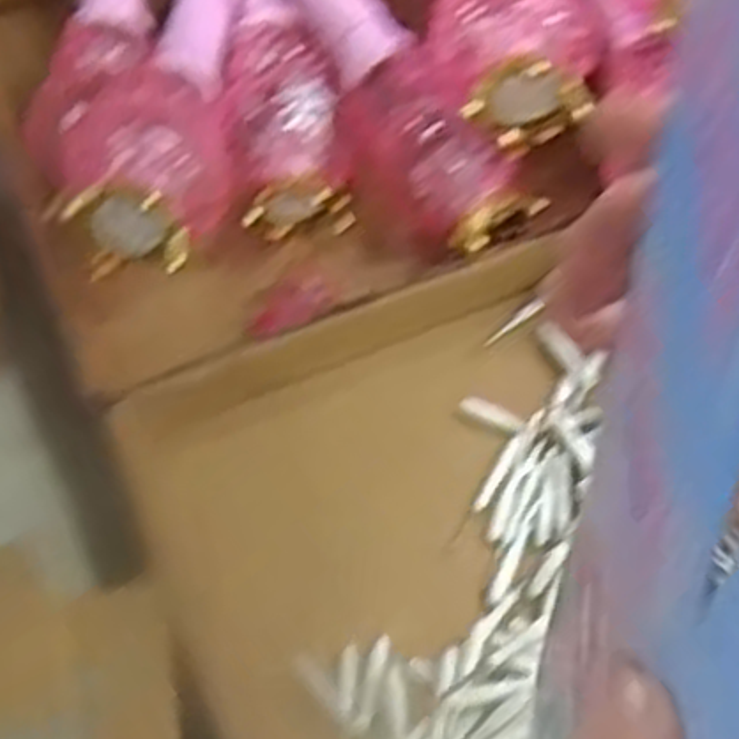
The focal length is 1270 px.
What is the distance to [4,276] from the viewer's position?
0.753m

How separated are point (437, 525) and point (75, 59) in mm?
397

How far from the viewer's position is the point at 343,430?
2.513 feet

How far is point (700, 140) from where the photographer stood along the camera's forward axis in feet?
2.515

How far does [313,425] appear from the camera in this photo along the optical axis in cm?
76.1

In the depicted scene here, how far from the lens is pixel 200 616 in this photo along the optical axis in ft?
2.347

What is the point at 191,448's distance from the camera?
0.736 metres

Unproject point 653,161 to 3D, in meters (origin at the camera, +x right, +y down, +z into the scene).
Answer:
(0.173, -0.126, 0.769)

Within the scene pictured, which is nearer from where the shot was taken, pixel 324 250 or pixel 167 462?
pixel 167 462

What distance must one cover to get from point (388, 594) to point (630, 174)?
0.968 ft

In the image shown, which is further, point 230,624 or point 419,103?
point 419,103

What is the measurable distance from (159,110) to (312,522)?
26.5 cm

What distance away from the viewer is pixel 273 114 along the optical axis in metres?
0.794

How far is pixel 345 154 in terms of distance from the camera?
80.4cm

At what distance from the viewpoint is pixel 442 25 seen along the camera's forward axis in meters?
0.788

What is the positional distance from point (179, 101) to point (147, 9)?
4.69 inches

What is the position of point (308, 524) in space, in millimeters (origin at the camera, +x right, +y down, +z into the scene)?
(-36, 93, 754)

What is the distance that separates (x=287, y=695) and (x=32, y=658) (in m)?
0.250

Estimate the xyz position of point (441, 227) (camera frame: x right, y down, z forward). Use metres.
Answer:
(0.046, -0.090, 0.809)

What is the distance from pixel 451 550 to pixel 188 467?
169 millimetres
